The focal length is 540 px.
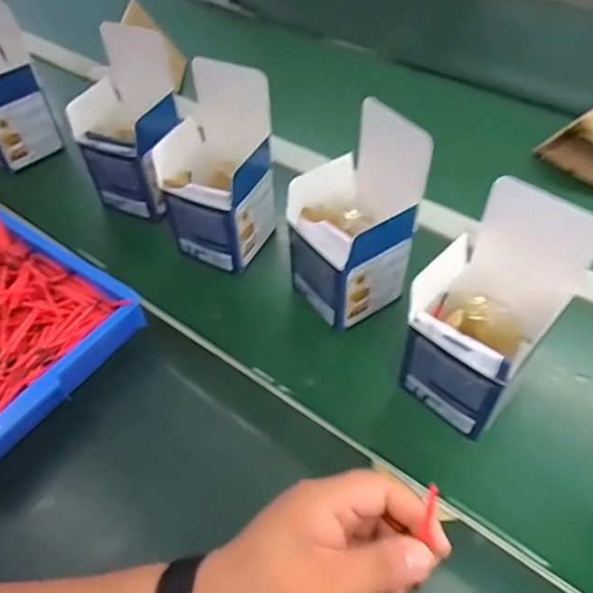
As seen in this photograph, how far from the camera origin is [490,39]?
3.809 ft

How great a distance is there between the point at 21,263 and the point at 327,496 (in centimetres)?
39.2

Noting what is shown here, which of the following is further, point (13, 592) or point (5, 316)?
point (5, 316)

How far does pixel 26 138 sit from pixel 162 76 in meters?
0.192

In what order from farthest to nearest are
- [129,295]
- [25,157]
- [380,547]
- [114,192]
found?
1. [25,157]
2. [114,192]
3. [129,295]
4. [380,547]

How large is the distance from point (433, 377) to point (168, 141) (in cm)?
33.4

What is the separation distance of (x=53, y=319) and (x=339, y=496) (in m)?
0.321

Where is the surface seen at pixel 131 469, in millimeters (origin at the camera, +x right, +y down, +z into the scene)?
(-144, 150, 475)

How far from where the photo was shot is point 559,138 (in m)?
0.637

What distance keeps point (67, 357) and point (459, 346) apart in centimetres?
31.2

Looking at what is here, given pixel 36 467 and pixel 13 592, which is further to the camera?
pixel 36 467

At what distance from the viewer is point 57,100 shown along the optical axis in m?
0.674

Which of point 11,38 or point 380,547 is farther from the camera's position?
point 11,38

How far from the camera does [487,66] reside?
1.168m

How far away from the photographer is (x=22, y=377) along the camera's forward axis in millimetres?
458

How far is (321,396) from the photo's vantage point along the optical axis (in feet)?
1.882

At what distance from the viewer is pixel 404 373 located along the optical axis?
1.518 ft

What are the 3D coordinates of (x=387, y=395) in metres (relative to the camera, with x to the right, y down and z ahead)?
(0.095, 0.103, 0.568)

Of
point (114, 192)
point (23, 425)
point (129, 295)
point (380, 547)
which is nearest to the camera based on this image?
point (380, 547)

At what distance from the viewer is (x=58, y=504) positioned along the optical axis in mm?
452

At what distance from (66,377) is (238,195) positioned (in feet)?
0.712

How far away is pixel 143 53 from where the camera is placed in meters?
0.618

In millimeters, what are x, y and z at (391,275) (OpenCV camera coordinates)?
(88, -19, 502)
